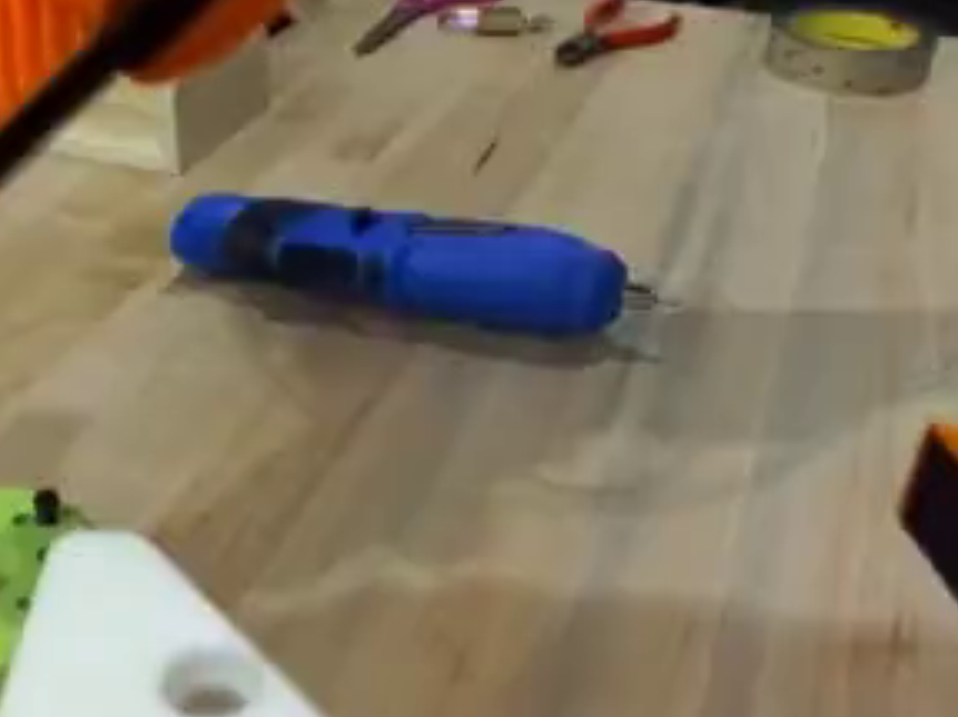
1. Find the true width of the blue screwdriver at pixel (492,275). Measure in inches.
Probably around 1.7 in.
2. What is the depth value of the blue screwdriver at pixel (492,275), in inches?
Its depth is about 20.1 in.
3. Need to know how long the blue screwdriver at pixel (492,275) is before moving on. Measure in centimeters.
Around 22.5 cm long.
